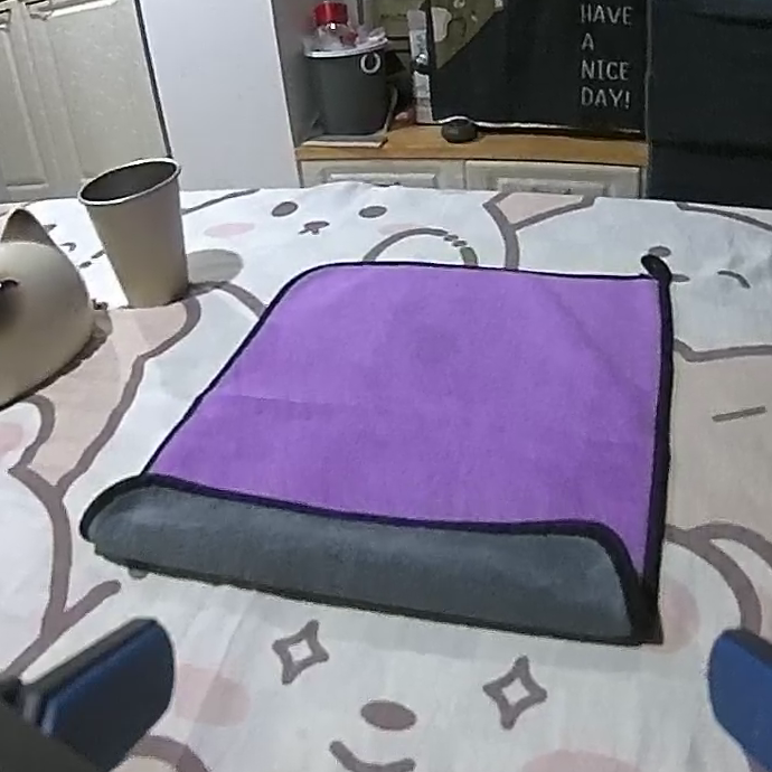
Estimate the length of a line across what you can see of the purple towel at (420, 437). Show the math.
Actual size ≈ 29.4 cm
Edge pixels: (182, 421), (665, 454)
Size in the image = √((665 - 182)² + (454 - 421)²) = 484 px
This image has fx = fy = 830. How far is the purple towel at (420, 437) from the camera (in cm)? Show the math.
Distance = focal length · actual size / size in the image = 830 · 29.4 / 484 = 50.4 cm
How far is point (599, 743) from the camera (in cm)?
32.8
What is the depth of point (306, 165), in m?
2.338
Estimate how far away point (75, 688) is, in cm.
9.9
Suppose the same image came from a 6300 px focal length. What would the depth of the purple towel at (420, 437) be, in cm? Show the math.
Distance = focal length · actual size / size in the image = 6300 · 29.4 / 484 = 382.7 cm
